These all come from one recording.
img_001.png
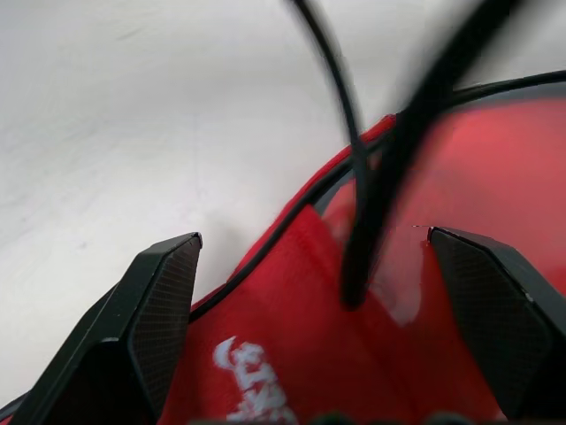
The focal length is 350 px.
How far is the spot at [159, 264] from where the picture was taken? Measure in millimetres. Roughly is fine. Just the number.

74

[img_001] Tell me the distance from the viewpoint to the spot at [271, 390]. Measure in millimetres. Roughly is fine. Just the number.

86

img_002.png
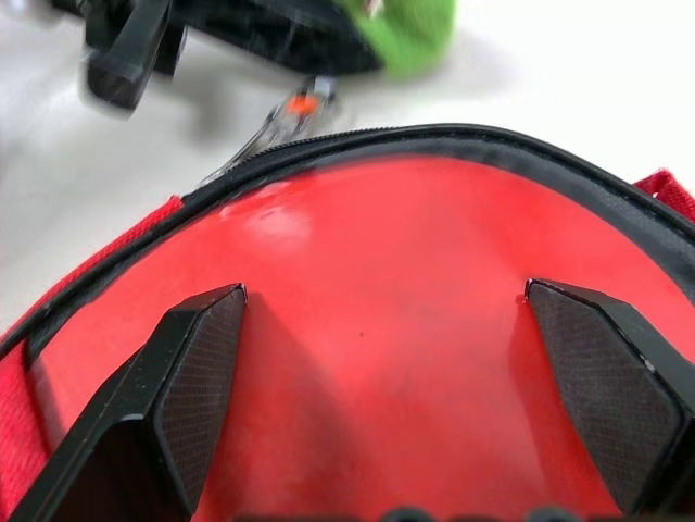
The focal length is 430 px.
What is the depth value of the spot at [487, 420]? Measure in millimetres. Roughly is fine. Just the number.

89

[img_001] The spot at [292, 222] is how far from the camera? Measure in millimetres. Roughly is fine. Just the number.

118

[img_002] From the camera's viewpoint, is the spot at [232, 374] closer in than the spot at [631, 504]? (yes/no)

No

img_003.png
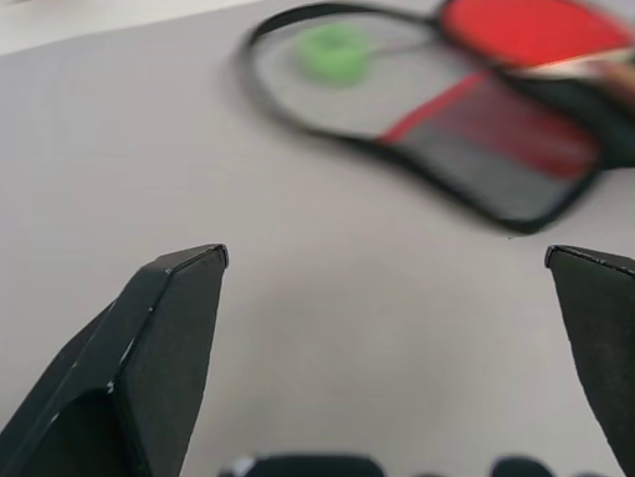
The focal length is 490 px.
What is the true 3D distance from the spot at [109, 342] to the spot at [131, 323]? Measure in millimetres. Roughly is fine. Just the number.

4

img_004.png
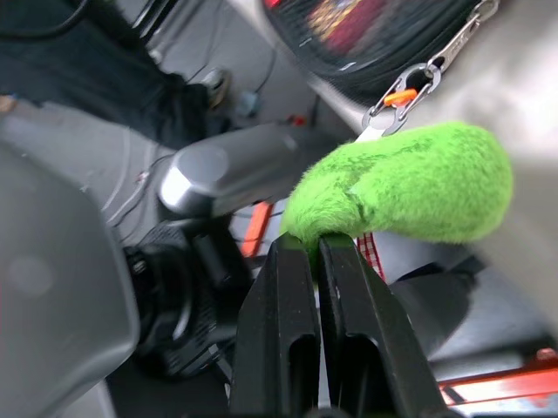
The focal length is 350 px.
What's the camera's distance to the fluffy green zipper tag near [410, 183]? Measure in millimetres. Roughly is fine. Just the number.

80

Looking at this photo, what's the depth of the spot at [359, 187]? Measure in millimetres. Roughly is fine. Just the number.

83

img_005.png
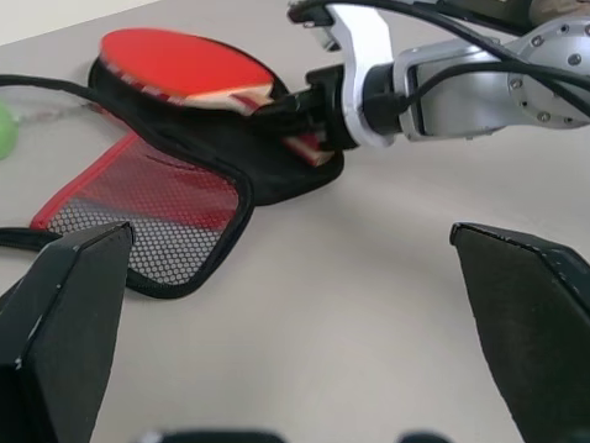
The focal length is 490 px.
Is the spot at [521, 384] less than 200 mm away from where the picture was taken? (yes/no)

Yes

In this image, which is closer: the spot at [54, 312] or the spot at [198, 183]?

spot at [54, 312]

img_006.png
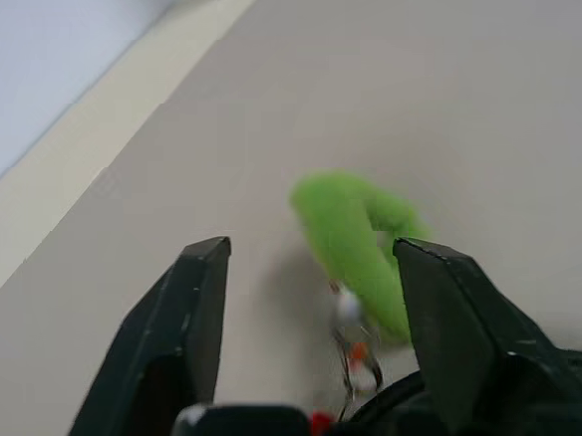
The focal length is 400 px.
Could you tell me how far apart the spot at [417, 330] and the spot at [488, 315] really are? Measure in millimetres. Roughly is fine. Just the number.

26

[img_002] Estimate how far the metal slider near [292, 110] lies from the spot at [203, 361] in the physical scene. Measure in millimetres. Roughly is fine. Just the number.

120

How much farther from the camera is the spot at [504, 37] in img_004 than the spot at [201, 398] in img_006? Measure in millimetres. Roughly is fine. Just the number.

78

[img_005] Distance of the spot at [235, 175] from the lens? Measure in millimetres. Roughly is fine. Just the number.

342

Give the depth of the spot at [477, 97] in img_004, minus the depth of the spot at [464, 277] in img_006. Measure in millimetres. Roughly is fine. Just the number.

77

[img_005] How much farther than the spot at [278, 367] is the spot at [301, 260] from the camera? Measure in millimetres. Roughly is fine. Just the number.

58

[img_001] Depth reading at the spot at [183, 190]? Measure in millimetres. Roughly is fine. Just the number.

139

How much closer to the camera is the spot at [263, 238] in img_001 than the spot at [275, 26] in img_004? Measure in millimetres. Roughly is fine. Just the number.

73

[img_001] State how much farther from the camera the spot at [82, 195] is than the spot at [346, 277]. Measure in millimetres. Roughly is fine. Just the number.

47

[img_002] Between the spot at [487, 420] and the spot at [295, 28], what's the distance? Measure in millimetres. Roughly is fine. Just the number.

133

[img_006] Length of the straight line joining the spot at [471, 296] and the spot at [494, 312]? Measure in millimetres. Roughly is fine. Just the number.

4

